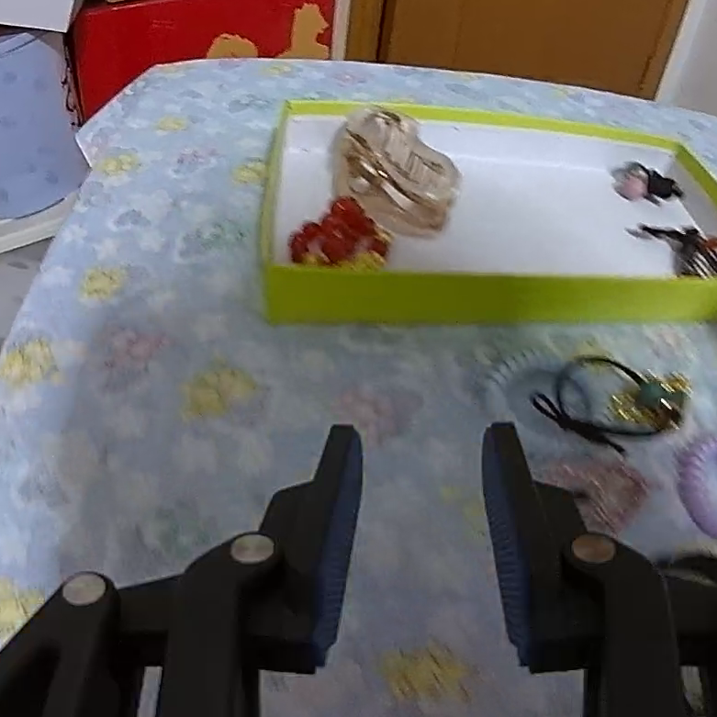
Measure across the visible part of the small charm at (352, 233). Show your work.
True size ≈ 4.4 cm
Edges: (300, 228), (390, 237)
Apparent size = √((390 − 300)² + (237 − 228)²) = 90 px
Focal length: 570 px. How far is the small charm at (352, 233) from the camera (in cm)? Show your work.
Depth = focal length × true size / apparent size = 570 × 4.4 / 90 = 27.9 cm
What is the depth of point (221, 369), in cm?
21.6
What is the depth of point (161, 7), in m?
0.64
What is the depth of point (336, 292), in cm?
22.9
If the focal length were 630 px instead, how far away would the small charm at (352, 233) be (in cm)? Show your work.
Depth = focal length × true size / apparent size = 630 × 4.4 / 90 = 30.8 cm
